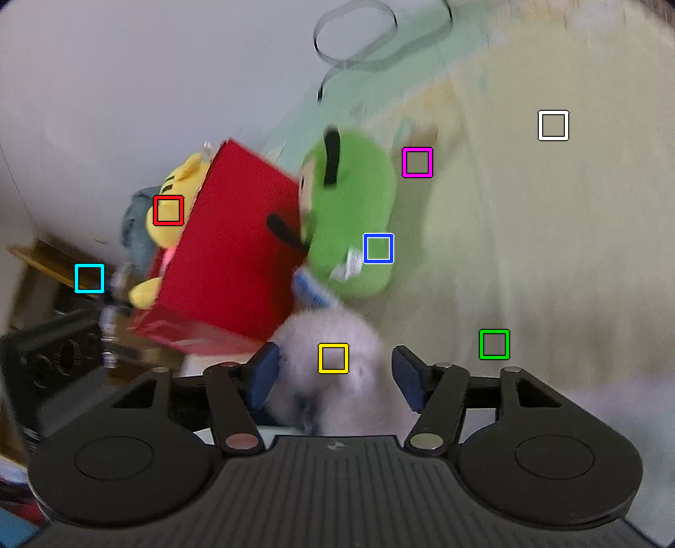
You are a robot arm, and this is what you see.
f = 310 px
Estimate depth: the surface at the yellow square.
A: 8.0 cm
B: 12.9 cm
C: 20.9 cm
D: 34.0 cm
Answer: B: 12.9 cm
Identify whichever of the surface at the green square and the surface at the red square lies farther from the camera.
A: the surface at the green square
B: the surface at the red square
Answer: B: the surface at the red square
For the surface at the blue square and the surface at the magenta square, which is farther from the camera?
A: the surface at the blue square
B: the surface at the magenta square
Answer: B: the surface at the magenta square
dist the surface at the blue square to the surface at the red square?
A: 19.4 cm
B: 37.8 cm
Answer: A: 19.4 cm
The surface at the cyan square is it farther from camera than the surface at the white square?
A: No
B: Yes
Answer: B: Yes
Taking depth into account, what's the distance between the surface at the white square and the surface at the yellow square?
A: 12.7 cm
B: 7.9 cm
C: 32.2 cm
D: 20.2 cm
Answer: D: 20.2 cm
